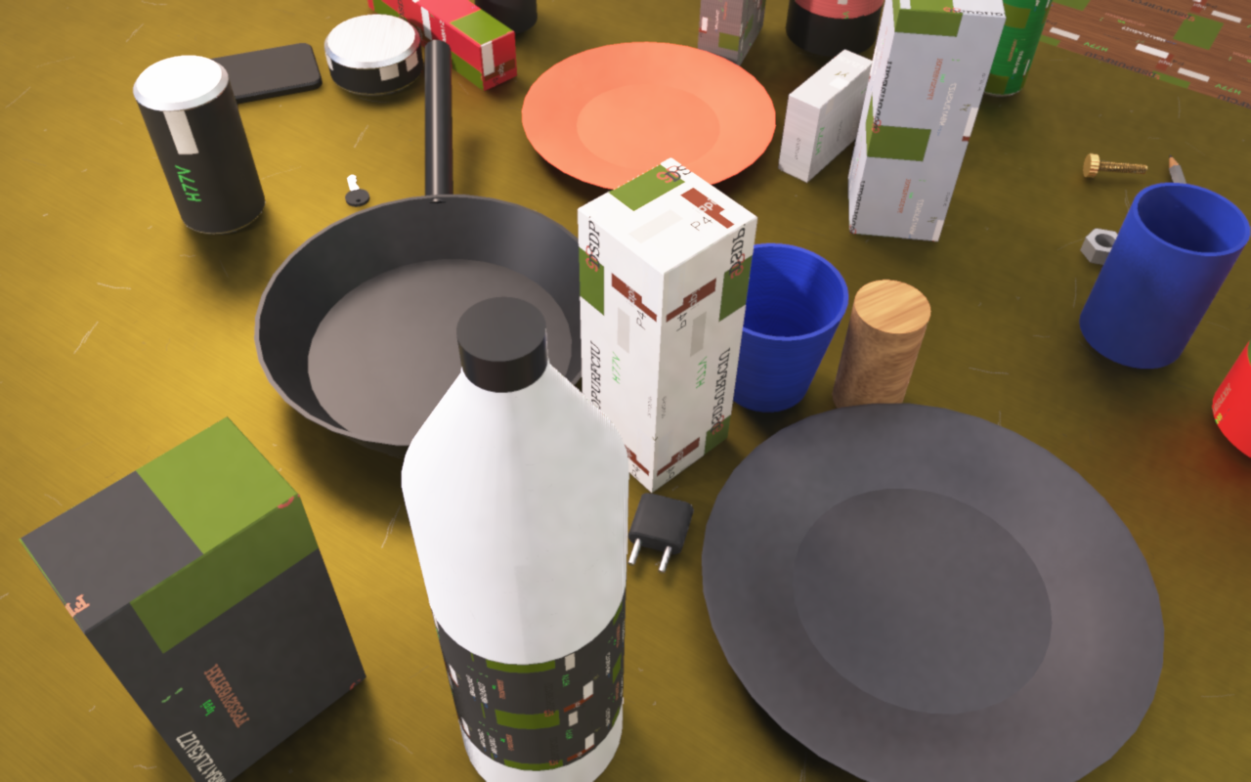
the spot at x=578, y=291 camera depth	78.8 cm
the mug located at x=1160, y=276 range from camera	71.8 cm
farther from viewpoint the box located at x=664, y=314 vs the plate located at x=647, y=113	The plate
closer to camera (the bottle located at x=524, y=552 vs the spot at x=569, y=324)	The bottle located at x=524, y=552
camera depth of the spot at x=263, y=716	56.3 cm
